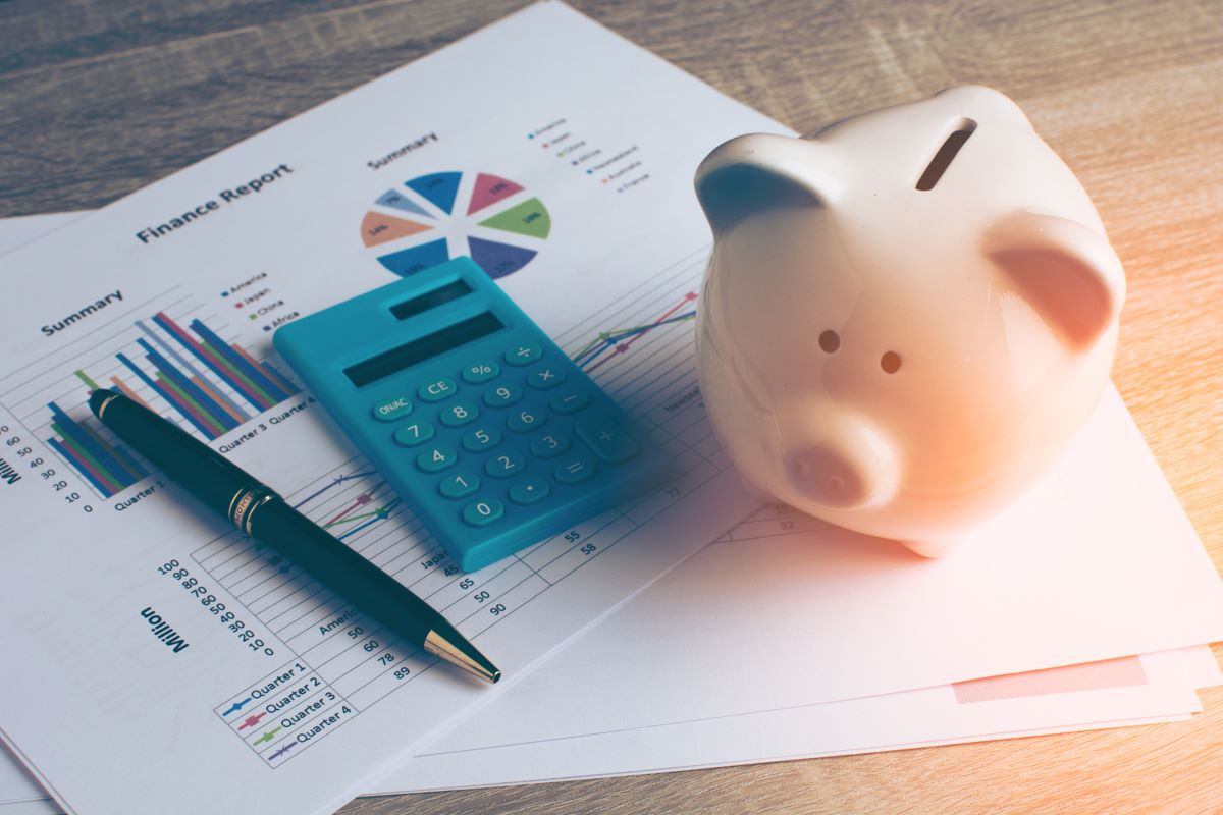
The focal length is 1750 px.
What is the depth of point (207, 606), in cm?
42.5
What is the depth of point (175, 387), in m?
0.48
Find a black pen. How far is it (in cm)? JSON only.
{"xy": [283, 528], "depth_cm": 42.9}
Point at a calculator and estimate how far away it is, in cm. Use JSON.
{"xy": [471, 412], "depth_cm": 45.4}
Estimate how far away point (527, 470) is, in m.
0.44
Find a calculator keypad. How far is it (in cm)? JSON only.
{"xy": [507, 433], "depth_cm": 45.2}
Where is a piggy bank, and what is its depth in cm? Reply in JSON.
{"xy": [901, 314], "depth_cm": 36.6}
